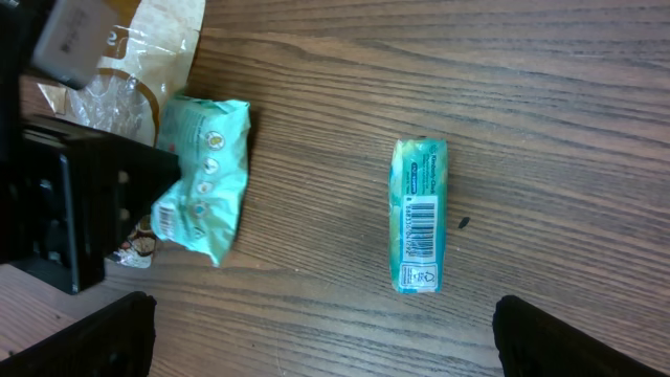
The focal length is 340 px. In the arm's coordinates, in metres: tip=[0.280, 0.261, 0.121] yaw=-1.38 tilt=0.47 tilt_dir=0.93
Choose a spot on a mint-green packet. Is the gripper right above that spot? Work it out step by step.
Mint-green packet: pixel (420, 162)
Where the gripper would land: (384, 243)
Offset right in the picture ≈ 0.017 m
Offset up in the picture ≈ 0.041 m
Picture right, in the arm's axes = (cos(yaw), sin(yaw)) = (cos(-1.38), sin(-1.38)) = (0.190, -0.982)
Picture up, in the arm's axes = (-sin(yaw), cos(yaw)) = (0.982, 0.190)
Move = offset right × picture right + offset up × picture up = 0.017 × (0.190, -0.982) + 0.041 × (0.982, 0.190) = (0.043, -0.009) m
Goal = tip + move = (0.280, 0.261) + (0.043, -0.009) = (0.323, 0.252) m
Distance to move = √(0.043² + (-0.009)²) = 0.044 m
Lined up (within 0.02 m)? 0.044 ≥ 0.02, so no
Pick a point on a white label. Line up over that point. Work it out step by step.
White label: pixel (420, 205)
Where the gripper would land: (384, 243)
Offset right in the picture ≈ 0.017 m
Offset up in the picture ≈ 0.020 m
Picture right, in the arm's axes = (cos(yaw), sin(yaw)) = (cos(-1.38), sin(-1.38)) = (0.190, -0.982)
Picture up, in the arm's axes = (-sin(yaw), cos(yaw)) = (0.982, 0.190)
Move = offset right × picture right + offset up × picture up = 0.017 × (0.190, -0.982) + 0.020 × (0.982, 0.190) = (0.023, -0.013) m
Goal = tip + move = (0.280, 0.261) + (0.023, -0.013) = (0.303, 0.248) m
Distance to move = √(0.023² + (-0.013)²) = 0.026 m
Lined up to begin with (within 0.02 m)? 0.026 ≥ 0.02, so no
